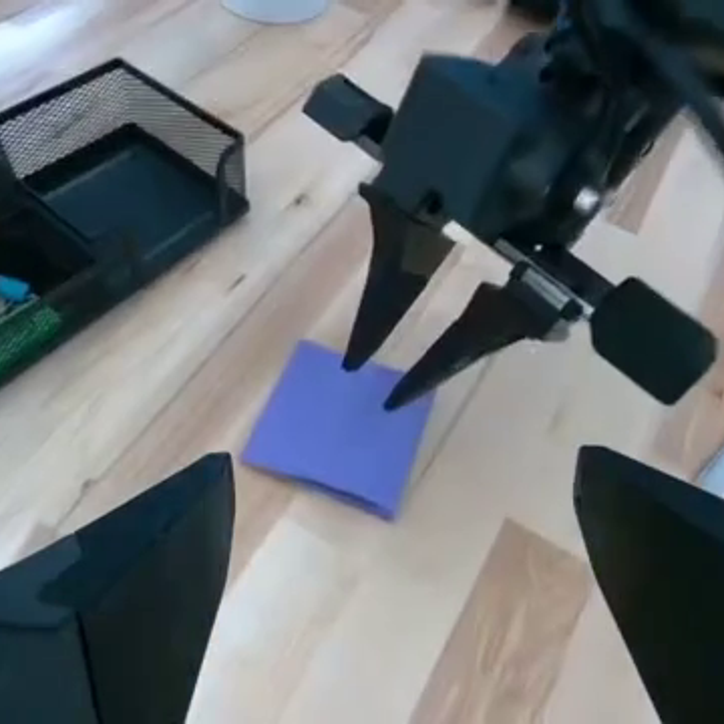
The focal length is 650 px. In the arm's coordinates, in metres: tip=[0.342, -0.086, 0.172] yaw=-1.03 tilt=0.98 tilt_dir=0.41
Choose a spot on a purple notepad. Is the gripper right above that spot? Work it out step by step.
Purple notepad: pixel (346, 425)
Spot straight below the gripper: (295, 679)
Gap right in the image ≈ 0.019 m
Gap up in the image ≈ 0.112 m
Image right, in the arm's axes = (cos(yaw), sin(yaw)) = (cos(-1.03), sin(-1.03)) = (0.515, -0.857)
Image up, in the arm's axes = (-sin(yaw), cos(yaw)) = (0.857, 0.515)
Move = gap right × image right + gap up × image up = 0.019 × (0.515, -0.857) + 0.112 × (0.857, 0.515) = (0.106, 0.041) m
New position = tip + move = (0.342, -0.086) + (0.106, 0.041) = (0.448, -0.045) m
Distance to move = √(0.106² + 0.041²) = 0.114 m
Lined up (within 0.02 m)? 0.114 ≥ 0.02, so no
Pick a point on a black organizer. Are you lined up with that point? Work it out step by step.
Black organizer: pixel (117, 149)
Spot straight below the gripper: (295, 679)
Gap right in the image ≈ -0.126 m
Gap up in the image ≈ 0.294 m
Image right, in the arm's axes = (cos(yaw), sin(yaw)) = (cos(-1.03), sin(-1.03)) = (0.515, -0.857)
Image up, in the arm's axes = (-sin(yaw), cos(yaw)) = (0.857, 0.515)
Move = gap right × image right + gap up × image up = -0.126 × (0.515, -0.857) + 0.294 × (0.857, 0.515) = (0.187, 0.259) m
New position = tip + move = (0.342, -0.086) + (0.187, 0.259) = (0.529, 0.173) m
Distance to move = √(0.187² + 0.259²) = 0.319 m
Lined up (within 0.02 m)? 0.319 ≥ 0.02, so no
